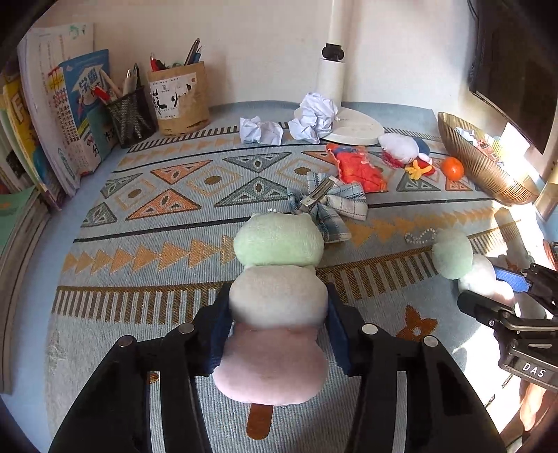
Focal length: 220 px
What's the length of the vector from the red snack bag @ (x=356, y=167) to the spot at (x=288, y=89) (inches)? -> 10.4
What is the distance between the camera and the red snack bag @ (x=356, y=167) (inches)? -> 8.2
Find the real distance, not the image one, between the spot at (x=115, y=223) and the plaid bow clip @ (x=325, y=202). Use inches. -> 8.5
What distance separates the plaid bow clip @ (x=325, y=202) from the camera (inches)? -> 7.4
